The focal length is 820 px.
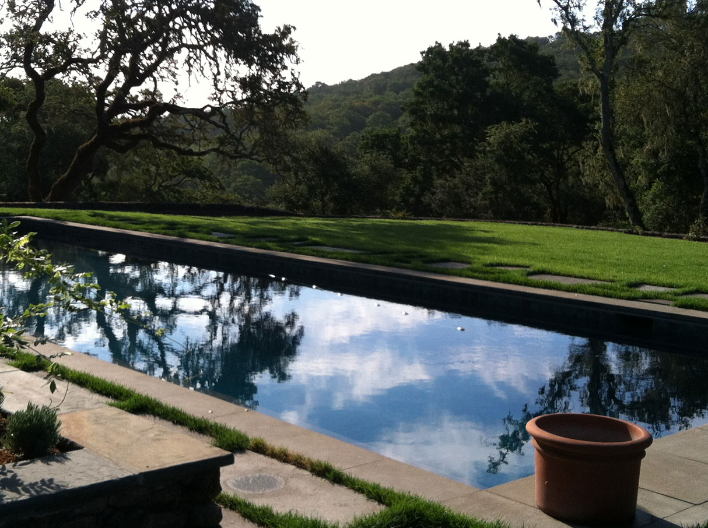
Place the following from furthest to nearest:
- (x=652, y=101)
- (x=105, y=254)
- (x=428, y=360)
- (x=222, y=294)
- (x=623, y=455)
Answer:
(x=652, y=101) → (x=105, y=254) → (x=222, y=294) → (x=428, y=360) → (x=623, y=455)

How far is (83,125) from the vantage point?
93.4 feet

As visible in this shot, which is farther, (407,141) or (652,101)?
(407,141)

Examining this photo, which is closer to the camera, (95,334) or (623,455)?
(623,455)

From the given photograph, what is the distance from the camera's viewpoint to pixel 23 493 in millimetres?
2641

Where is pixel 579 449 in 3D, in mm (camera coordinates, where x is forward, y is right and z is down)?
(3415, 910, 749)

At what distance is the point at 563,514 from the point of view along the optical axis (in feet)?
11.4

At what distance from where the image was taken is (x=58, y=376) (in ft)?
13.1

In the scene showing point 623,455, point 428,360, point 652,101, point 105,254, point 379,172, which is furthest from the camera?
point 379,172

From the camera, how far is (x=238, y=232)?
1483 centimetres

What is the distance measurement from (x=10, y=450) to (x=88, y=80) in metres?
20.8

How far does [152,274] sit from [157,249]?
1.56 meters

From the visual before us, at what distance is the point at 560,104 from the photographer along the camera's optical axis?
95.7 ft

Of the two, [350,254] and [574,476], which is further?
[350,254]

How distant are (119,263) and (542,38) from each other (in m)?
26.8

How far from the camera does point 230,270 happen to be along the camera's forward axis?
12696 millimetres

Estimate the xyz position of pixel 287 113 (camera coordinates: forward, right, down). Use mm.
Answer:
(23025, -1899, -4268)

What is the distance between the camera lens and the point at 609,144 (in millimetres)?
21953

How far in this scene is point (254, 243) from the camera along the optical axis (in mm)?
13060

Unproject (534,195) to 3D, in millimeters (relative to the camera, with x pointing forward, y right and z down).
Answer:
(26904, 5854, -2243)

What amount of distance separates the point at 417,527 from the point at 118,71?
21045mm

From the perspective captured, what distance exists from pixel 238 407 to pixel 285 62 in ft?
60.7

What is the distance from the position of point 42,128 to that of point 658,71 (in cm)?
1872
